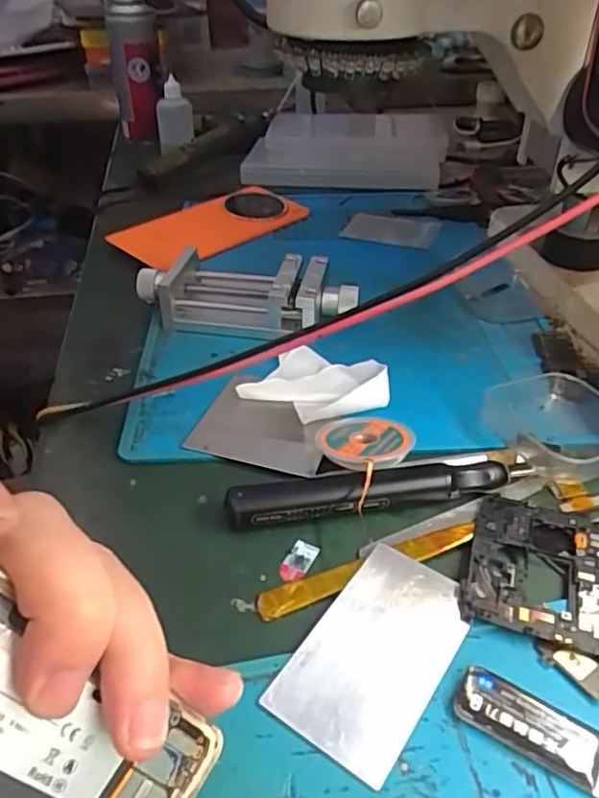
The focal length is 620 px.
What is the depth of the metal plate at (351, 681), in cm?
22.0
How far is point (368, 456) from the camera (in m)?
0.285
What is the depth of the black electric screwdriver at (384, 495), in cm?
27.2
